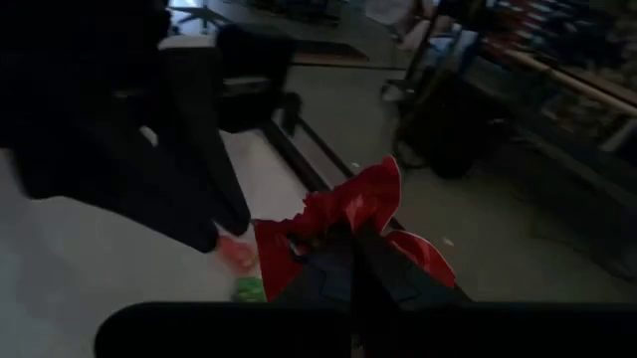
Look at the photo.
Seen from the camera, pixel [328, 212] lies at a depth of 10 centimeters.
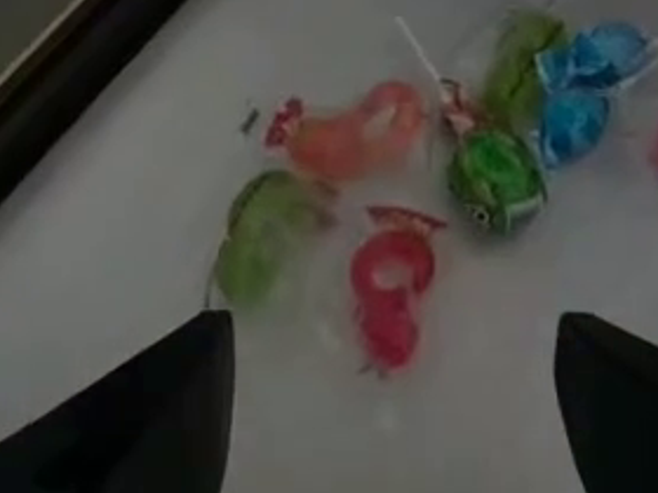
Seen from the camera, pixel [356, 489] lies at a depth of 22 centimeters.
